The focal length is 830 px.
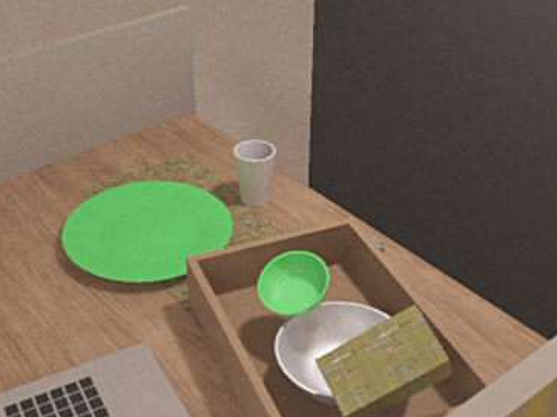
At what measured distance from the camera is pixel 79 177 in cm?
147.4

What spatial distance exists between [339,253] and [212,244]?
0.20m

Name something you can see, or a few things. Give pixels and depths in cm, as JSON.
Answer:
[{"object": "cup", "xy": [255, 172], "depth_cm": 135.4}, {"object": "bowl", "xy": [293, 284], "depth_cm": 113.7}, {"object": "box", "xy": [384, 367], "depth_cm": 92.6}]

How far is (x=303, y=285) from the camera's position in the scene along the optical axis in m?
1.13

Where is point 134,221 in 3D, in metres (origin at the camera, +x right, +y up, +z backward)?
(-0.236, -0.021, -1.355)

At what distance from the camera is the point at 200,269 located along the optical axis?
1.14 m

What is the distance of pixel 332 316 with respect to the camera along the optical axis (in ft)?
3.69

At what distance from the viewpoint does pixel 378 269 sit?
1.18 meters

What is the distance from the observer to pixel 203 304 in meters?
1.12

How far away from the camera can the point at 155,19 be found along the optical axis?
1.52m

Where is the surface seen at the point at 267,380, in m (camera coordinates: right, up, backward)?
(-0.014, -0.220, -1.075)

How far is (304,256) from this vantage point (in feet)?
3.72
